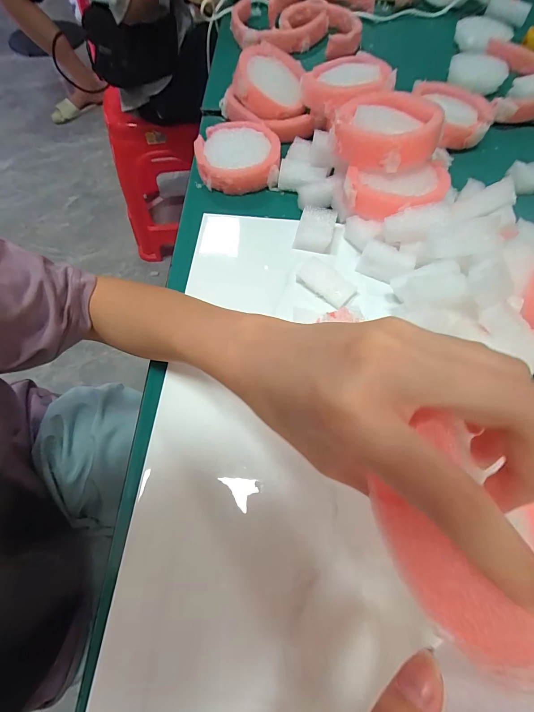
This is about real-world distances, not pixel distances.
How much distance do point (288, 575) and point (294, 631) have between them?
30mm

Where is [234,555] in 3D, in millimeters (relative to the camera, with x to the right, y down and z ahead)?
(-23, 141, 231)

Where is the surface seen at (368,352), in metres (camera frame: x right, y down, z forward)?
(0.030, -0.001, 0.098)

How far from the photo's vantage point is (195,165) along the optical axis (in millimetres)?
392

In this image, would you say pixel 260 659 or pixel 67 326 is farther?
pixel 67 326

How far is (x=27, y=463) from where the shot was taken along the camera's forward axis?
350mm

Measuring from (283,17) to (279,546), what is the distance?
0.719 metres

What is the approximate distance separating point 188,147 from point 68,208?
85.8cm

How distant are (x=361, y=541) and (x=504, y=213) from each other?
1.008ft

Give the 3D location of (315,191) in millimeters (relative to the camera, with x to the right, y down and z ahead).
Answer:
(54, -183, 364)

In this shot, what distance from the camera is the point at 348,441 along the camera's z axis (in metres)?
0.093

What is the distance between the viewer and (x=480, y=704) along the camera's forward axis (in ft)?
0.332

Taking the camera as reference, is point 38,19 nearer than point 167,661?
No

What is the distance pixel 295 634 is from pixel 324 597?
0.027 m

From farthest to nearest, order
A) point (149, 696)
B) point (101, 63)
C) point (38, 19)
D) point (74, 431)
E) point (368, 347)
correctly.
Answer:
point (38, 19) > point (101, 63) > point (74, 431) > point (149, 696) > point (368, 347)

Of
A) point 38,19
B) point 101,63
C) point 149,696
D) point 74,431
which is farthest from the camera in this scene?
point 38,19

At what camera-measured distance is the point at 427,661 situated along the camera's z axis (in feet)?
0.346

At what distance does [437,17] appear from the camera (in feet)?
1.895

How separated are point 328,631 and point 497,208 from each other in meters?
0.362

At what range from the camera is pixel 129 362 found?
1.122m

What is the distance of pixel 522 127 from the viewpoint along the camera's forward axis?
1.440 ft

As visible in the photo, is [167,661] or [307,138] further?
[307,138]

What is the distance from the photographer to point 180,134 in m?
0.878
